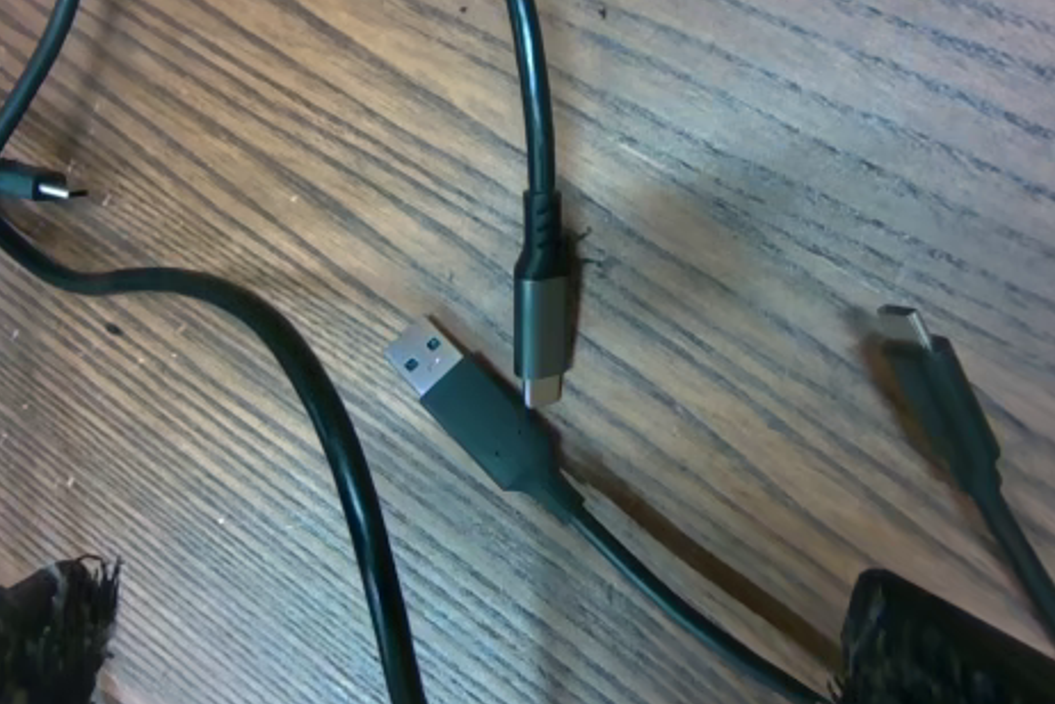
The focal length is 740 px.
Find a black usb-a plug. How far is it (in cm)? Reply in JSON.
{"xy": [471, 401], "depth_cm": 14.8}
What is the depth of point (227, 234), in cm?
16.6
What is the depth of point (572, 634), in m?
0.154
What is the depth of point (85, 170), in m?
0.174
